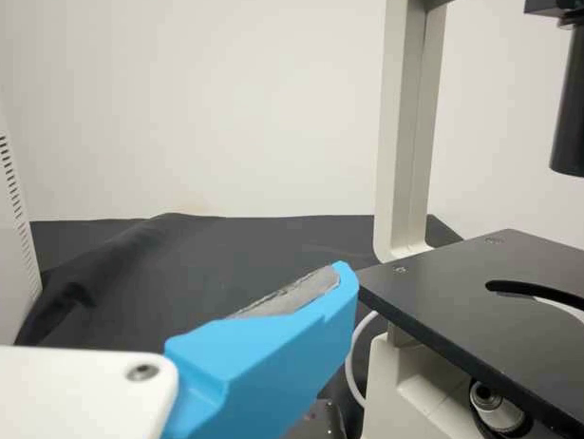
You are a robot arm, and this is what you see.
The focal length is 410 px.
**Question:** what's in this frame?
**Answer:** A blue gripper finger with a grey pad is in front of a microscope with a flat black stage, with black cloth and a pale wall behind.

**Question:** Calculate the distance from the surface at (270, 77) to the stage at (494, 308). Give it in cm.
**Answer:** 66.9 cm

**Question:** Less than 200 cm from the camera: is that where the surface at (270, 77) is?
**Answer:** yes

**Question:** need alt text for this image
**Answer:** Wrist-camera view of a blue gripper finger beside a lab microscope.

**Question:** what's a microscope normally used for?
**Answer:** viewing very small things magnified

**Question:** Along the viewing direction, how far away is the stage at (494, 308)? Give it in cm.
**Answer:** 27.1 cm

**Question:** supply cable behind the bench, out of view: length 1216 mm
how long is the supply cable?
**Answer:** The supply cable is 1216 mm long.

